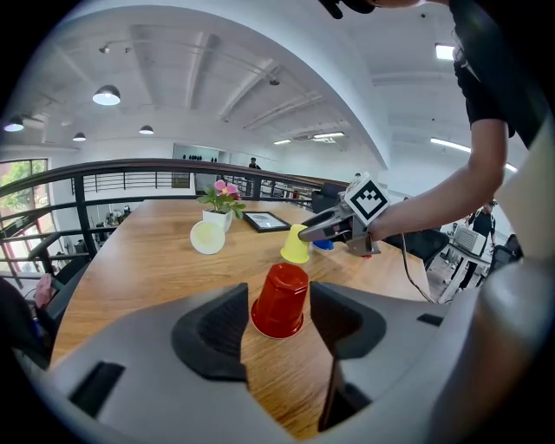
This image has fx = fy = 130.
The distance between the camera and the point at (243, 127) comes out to 194.4 in.
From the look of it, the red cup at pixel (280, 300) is 4.8 in from the camera.
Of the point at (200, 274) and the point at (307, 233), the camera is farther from the point at (307, 233).
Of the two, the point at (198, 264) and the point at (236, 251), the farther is the point at (236, 251).
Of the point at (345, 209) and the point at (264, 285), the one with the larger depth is the point at (345, 209).
